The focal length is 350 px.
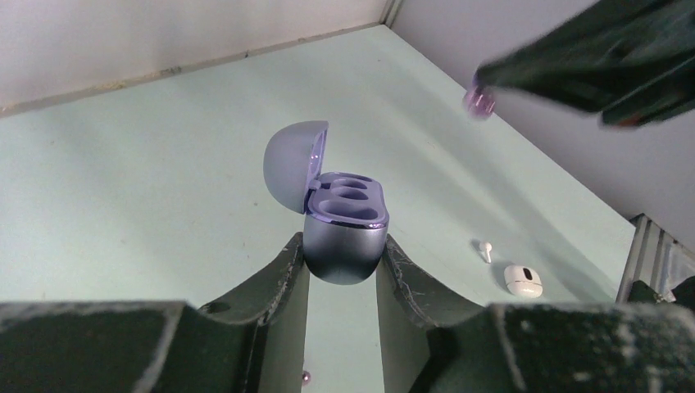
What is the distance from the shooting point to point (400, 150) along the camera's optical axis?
1.946 ft

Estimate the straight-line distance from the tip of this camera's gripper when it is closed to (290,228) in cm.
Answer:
29.5

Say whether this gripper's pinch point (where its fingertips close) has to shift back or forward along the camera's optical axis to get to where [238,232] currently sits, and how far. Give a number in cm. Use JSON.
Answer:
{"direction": "forward", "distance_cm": 25.9}

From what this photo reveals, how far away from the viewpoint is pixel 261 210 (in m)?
0.435

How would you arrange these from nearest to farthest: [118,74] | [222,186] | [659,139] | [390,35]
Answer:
[222,186] < [118,74] < [659,139] < [390,35]

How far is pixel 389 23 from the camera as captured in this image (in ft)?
2.917

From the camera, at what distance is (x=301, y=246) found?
12.1cm

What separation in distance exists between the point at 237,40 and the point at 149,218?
0.365 m

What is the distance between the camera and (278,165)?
11.3 cm

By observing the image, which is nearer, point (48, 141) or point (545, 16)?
point (48, 141)

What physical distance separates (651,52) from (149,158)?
46.7 centimetres

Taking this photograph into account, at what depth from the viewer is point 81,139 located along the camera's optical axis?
0.411 metres

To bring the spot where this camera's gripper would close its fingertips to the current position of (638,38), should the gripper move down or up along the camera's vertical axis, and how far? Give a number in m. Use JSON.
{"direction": "up", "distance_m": 0.095}

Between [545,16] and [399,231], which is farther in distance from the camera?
[545,16]

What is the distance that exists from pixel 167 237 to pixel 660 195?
2.875 ft

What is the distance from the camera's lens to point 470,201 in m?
0.577

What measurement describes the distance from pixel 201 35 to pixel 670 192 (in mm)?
902

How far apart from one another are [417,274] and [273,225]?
0.351 meters

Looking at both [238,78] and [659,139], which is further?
[659,139]

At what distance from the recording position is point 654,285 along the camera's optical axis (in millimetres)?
607

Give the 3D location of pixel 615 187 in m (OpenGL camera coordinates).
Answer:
(0.562, 0.021, -0.741)

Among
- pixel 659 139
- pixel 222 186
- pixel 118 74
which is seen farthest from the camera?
pixel 659 139

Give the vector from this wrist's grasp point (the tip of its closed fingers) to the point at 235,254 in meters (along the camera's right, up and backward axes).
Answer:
(-0.126, -0.045, -0.243)

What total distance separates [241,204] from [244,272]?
0.294 ft

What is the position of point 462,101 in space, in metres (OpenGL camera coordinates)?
(0.244, 0.205, -0.761)

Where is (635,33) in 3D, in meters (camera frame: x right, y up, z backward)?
(0.136, 0.078, -0.167)

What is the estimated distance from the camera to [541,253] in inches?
22.05
